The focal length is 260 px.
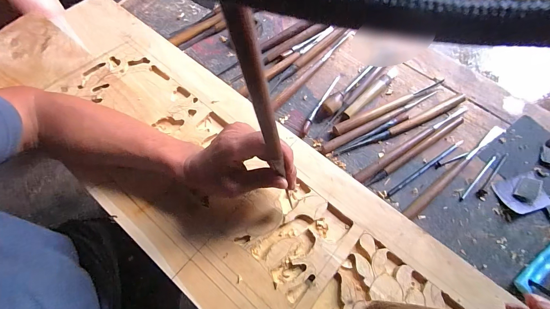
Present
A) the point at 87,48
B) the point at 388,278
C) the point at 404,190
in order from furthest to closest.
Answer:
the point at 87,48 → the point at 404,190 → the point at 388,278

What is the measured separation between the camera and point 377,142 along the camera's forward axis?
45.8cm

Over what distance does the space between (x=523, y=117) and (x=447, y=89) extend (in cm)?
13.6

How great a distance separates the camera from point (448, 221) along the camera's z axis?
1.337ft

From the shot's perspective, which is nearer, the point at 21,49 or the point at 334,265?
the point at 334,265

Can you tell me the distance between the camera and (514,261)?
0.382 metres

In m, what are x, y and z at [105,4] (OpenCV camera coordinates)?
(-0.321, -0.285, 0.499)

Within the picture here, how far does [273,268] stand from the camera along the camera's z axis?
336mm

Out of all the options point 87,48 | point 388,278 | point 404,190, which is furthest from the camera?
point 87,48

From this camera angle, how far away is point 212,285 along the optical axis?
1.074 ft

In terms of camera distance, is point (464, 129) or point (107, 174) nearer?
point (107, 174)

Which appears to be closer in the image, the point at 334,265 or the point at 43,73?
the point at 334,265

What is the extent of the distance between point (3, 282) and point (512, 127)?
737 mm

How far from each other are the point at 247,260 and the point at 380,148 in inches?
11.26

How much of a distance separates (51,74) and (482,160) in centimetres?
73.9

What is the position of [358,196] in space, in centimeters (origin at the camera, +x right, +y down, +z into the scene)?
(11.7, 5.9, 36.7)

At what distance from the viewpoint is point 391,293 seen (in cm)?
32.0

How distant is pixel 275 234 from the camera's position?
0.354 metres

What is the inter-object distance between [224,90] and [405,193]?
33.6cm

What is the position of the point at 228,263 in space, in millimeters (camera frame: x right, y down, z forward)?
(-59, 140, 337)

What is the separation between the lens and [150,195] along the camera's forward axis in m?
0.364

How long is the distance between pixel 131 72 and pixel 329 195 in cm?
38.4

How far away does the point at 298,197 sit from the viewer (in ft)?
1.220
